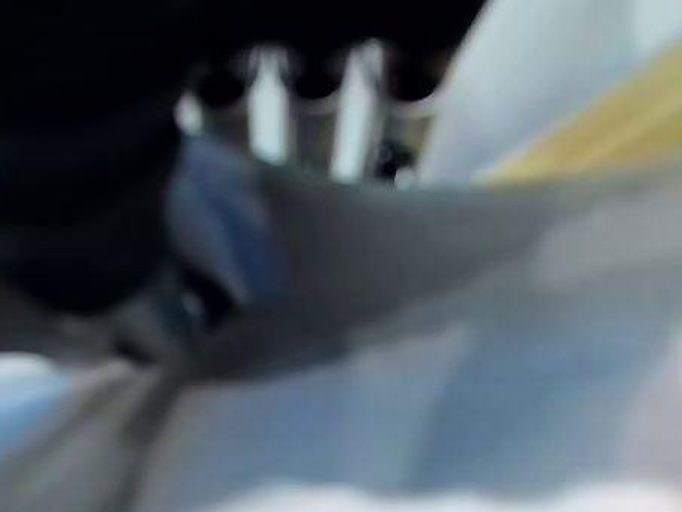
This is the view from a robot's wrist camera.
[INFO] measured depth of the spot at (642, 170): 139 millimeters
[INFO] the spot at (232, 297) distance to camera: 118 millimeters
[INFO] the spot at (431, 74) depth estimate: 104 millimeters
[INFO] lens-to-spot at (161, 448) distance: 94 millimeters
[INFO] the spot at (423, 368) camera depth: 105 millimeters
